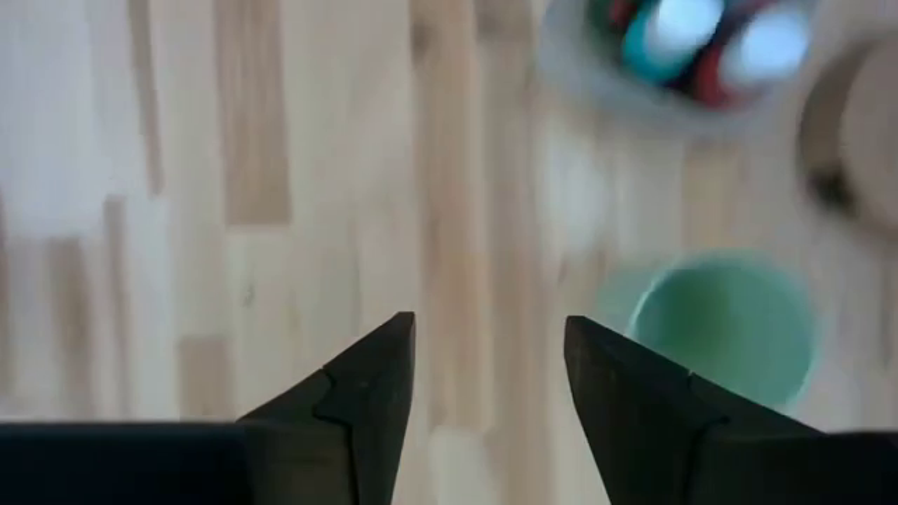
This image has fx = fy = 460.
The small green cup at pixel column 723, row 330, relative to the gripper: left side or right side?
Right
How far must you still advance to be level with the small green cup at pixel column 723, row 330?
9.6 cm
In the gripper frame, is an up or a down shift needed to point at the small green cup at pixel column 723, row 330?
Down
